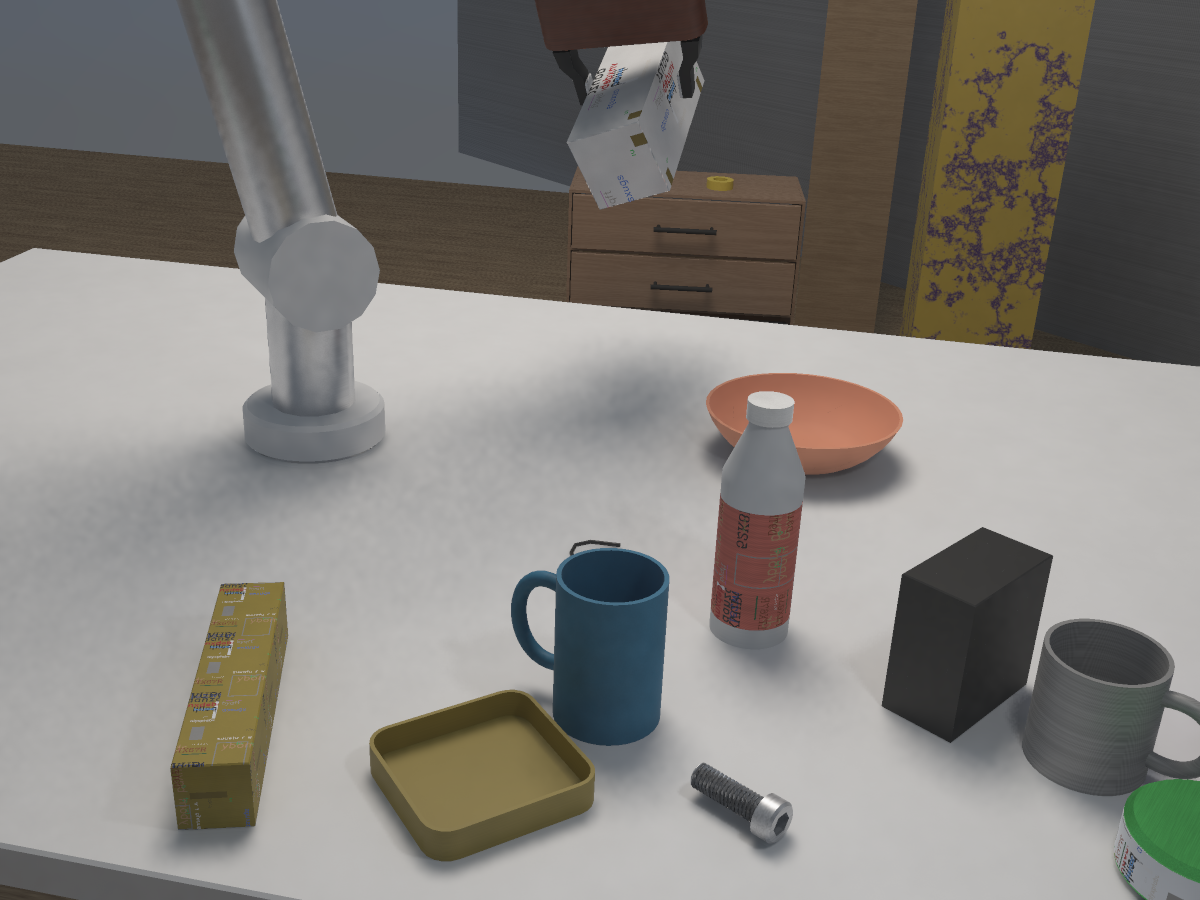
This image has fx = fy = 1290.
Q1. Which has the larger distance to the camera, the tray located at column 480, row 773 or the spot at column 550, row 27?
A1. the spot at column 550, row 27

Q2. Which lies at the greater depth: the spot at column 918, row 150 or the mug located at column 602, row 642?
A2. the spot at column 918, row 150

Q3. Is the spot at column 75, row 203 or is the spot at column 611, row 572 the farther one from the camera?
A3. the spot at column 75, row 203

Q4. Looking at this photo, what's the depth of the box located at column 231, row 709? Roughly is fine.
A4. 73 centimetres

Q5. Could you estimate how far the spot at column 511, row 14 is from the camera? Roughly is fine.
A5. 563 centimetres

